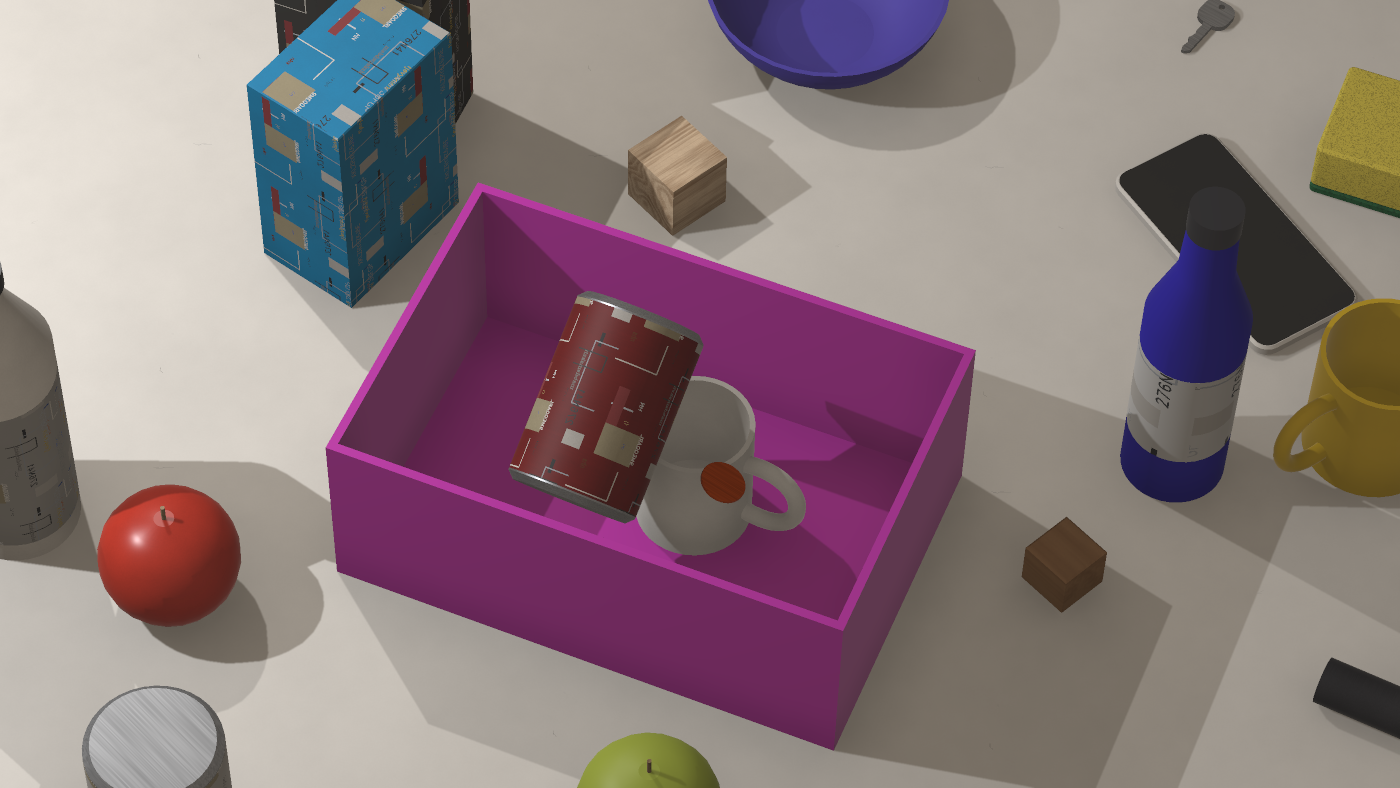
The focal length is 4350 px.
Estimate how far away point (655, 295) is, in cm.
246.3
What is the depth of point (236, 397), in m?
2.513
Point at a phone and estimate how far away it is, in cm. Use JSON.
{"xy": [1268, 241], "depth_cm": 258.2}
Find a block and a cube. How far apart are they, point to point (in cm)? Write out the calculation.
Block: at (1064, 564), depth ≈ 241.4 cm
Cube: at (677, 175), depth ≈ 256.2 cm
Offset across the image ≈ 31.0 cm
Depth offset = 256.2 − 241.4 = 14.8 cm
Total distance = √(offset across the image² + depth offset²) = √(31.0² + 14.8²) = 34.4 cm
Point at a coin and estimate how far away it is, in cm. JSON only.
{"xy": [722, 482], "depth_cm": 237.7}
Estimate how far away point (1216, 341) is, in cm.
236.3
